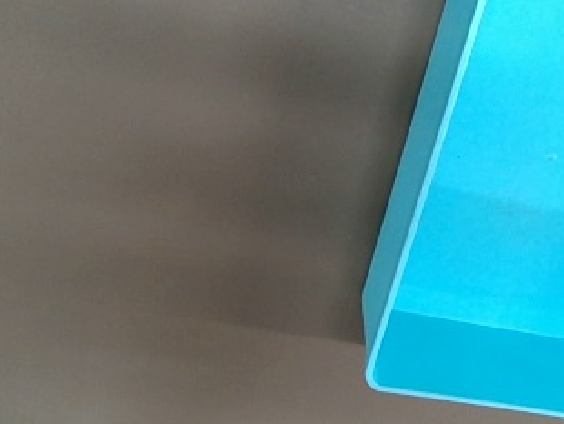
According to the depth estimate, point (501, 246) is 56 centimetres from the camera.
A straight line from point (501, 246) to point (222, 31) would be 27 centimetres long.
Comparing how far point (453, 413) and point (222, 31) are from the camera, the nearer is point (222, 31).
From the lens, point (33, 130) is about 51 centimetres away.
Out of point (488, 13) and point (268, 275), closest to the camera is point (488, 13).
